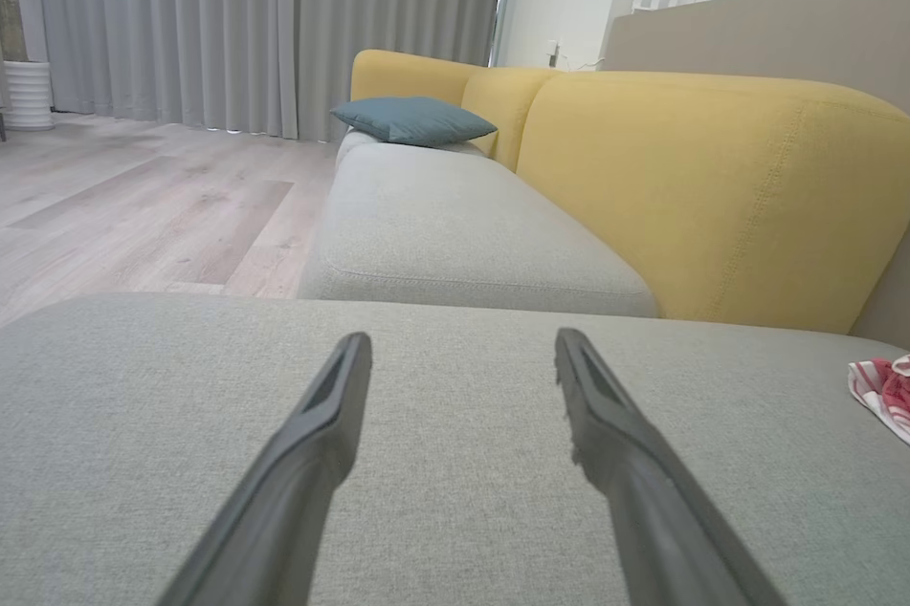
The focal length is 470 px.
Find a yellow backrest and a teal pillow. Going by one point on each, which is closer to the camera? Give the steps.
Yellow backrest: pixel (740, 180), depth ~ 66.4 cm
Teal pillow: pixel (425, 122), depth ~ 166.7 cm
Depths: 66.4 < 166.7
Closer: yellow backrest
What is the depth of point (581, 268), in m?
0.746
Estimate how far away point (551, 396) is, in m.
0.360
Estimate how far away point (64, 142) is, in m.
2.388
